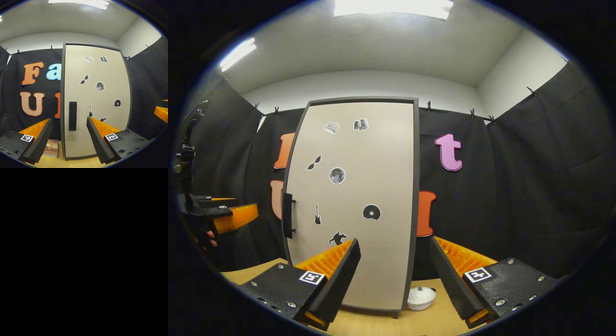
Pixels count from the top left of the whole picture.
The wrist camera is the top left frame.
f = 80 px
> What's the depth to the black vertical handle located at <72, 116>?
0.259 metres.
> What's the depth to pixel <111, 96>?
0.340 metres.
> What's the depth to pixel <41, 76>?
0.728 metres.
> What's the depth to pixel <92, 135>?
0.095 metres.
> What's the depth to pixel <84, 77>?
0.331 metres.
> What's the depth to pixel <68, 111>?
0.284 metres.
